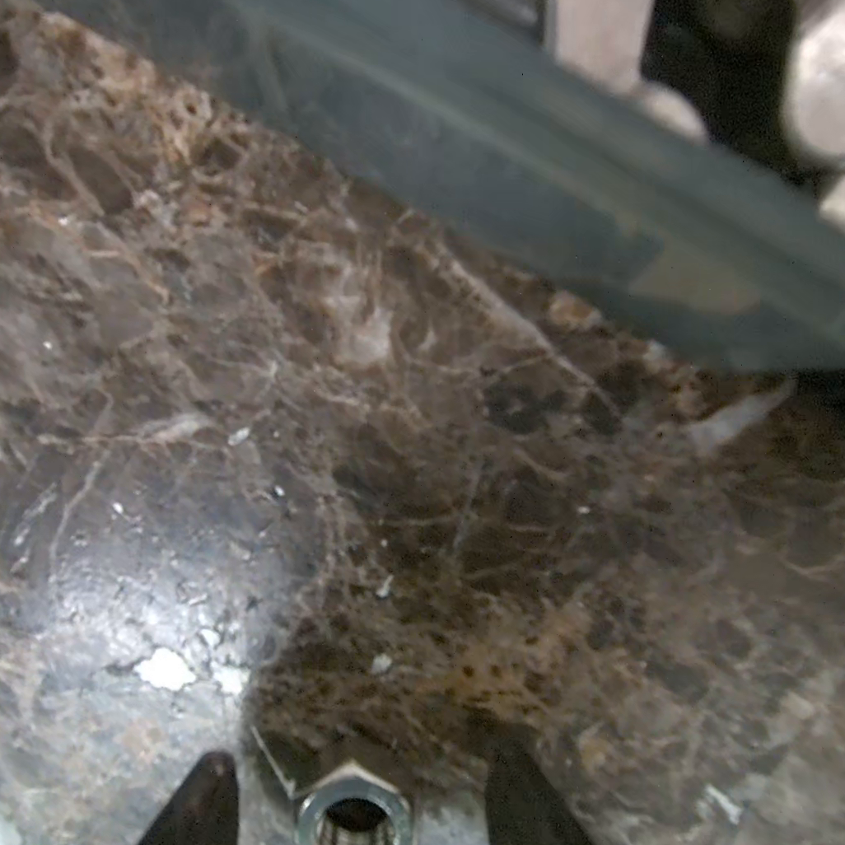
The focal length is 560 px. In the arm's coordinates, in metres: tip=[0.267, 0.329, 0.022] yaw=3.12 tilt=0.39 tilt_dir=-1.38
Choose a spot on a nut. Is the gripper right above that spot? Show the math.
Nut: at (355, 836)
Going straight down, the gripper lands at: (362, 750)
Offset right in the picture ~ -0.002 m
Offset up in the picture ~ -0.017 m
Picture right, in the arm's axes = (cos(yaw), sin(yaw)) = (cos(3.12), sin(3.12)) = (-1.000, 0.022)
Picture up, in the arm's axes = (-sin(yaw), cos(yaw)) = (-0.022, -1.000)
Move = offset right * picture right + offset up * picture up = -0.002 * (-1.000, 0.022) + (-0.017) * (-0.022, -1.000) = (0.002, 0.017) m
Goal = tip + move = (0.267, 0.329) + (0.002, 0.017) = (0.269, 0.346) m
Length of the move = sqrt(0.002**2 + 0.017**2) = 0.017 m
Lined up (within 0.02 m)? 0.017 < 0.02, so yes
